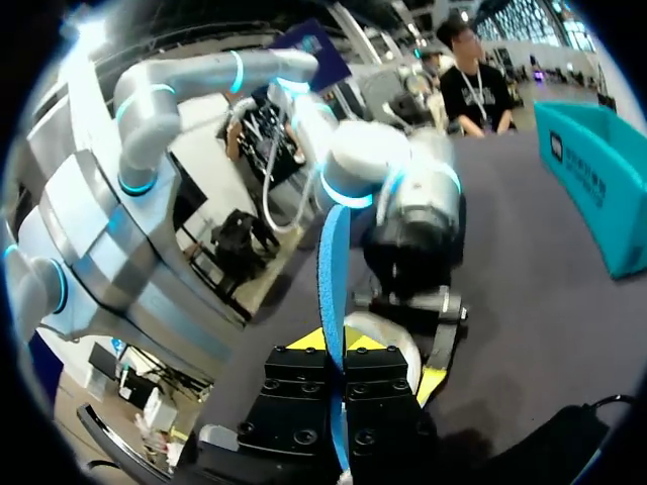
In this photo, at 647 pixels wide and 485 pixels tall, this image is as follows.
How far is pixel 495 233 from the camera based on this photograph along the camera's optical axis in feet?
0.869

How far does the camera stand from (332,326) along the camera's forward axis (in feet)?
0.294

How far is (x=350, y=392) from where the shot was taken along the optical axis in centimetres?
6.7

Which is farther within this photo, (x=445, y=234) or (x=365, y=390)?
(x=445, y=234)

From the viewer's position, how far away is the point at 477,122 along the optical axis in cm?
98.4

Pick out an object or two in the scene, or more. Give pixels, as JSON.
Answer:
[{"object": "insole", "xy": [332, 263]}]

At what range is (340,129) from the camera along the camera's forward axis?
0.280 m

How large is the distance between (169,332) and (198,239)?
2.418m

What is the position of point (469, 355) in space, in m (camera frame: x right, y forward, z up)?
(0.143, 0.177, -0.116)

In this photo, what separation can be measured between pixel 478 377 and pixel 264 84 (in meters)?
0.666

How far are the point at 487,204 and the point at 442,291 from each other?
0.804 ft

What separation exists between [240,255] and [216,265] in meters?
0.519

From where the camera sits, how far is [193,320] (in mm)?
533

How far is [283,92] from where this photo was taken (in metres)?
0.424

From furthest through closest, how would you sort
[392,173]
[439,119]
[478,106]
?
[439,119]
[478,106]
[392,173]

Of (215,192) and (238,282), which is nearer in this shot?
(238,282)

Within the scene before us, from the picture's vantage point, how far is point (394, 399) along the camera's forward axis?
0.062m

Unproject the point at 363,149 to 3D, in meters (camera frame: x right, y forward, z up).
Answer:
(0.035, 0.266, 0.135)
